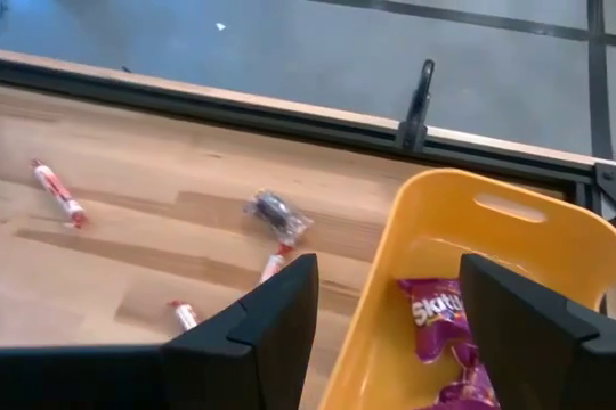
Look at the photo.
1. Is the gripper currently to the right of the yellow bin located at (501, 244), so that it must move left? (yes/no)
No.
2. How far ahead, along the approach direction, is the yellow bin located at (501, 244) from the gripper fingers? Measure in centimetres.
15.7
